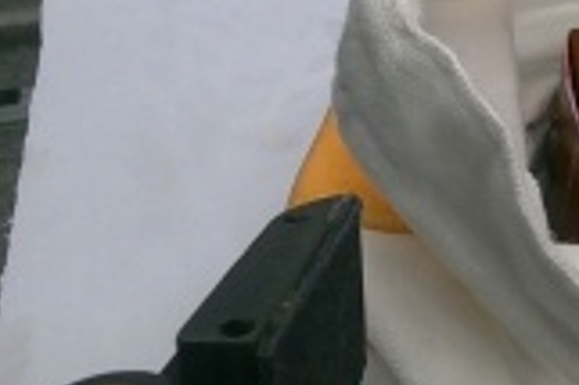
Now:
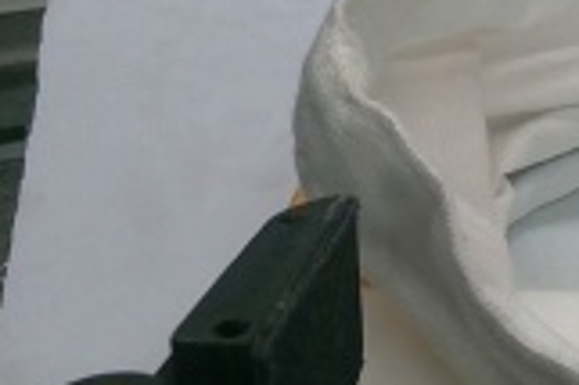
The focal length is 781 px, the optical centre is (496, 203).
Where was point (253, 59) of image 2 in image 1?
[263, 18]
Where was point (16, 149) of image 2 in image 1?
[9, 112]
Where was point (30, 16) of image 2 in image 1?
out of view
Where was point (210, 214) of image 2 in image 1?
[220, 175]
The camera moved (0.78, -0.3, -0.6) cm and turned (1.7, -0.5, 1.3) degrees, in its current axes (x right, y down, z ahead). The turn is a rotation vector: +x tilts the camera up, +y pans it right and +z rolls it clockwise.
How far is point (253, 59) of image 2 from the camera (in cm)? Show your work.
Match in image 1: (263, 18)
Lens distortion: small
Without the rotation = (263, 18) rotated by (-1.7, 0.5, -1.3) degrees = (268, 48)
Shift in x = 268 - 253 = 15 px
Pixels from centre = 268 - 496 = -228 px
Depth = (focal length * move right - pixels from centre * move ahead) / shift = (781 * 0.78 - (-228) * (-0.6)) / 15 = (609.18 - 136.8) / 15 = 472.38 / 15 = 31.5 cm
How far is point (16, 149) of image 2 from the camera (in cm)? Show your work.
Match in image 1: (9, 112)
Lens distortion: small
Without the rotation = (9, 112) rotated by (-1.7, 0.5, -1.3) degrees = (18, 147)
Shift in x = 18 - 16 = 2 px, too small to triangulate
Depth by eye ≈ 120.7 cm
